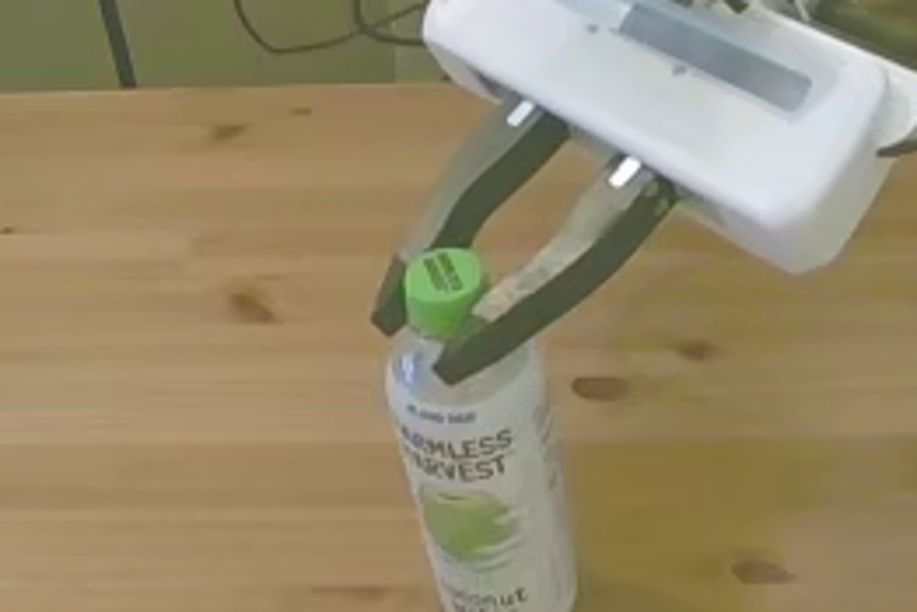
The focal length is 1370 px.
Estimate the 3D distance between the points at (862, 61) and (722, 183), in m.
0.064
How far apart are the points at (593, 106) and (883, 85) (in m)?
0.104
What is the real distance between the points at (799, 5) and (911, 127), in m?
0.064
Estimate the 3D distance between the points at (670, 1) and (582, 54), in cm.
3.8
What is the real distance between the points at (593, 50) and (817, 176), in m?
0.109
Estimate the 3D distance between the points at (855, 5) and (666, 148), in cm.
10.1
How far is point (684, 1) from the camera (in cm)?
50.7
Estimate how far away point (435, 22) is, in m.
0.557
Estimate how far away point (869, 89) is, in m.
0.456
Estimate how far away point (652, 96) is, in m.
0.490
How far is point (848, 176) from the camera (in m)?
0.450
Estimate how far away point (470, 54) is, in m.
0.542
